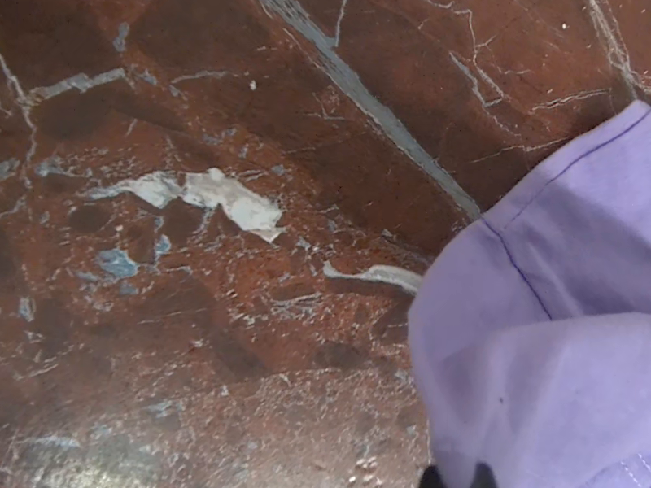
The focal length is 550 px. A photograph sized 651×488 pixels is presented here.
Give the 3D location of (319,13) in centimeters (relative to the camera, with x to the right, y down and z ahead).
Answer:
(-0.1, -7.3, 18.6)

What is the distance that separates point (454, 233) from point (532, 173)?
3.6 centimetres

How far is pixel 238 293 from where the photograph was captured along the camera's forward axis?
190mm

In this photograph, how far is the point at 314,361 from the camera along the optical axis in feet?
0.633

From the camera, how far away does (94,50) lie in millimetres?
183

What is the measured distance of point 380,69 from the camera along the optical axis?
188 mm

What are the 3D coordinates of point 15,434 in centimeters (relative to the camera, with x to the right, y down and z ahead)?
(-8.4, 4.9, 18.9)

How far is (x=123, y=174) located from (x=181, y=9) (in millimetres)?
51

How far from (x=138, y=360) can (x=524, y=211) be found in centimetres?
13.3

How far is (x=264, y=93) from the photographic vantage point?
7.34 inches

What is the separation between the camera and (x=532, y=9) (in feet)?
0.622

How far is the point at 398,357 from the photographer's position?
0.638 ft

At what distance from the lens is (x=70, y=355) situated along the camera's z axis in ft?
0.619

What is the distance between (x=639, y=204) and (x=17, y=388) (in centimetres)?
20.8

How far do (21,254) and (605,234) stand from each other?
18.8cm

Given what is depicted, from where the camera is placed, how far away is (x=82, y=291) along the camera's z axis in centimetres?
18.7

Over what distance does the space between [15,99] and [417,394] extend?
150mm

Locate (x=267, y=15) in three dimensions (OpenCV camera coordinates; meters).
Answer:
(-0.017, -0.071, 0.185)
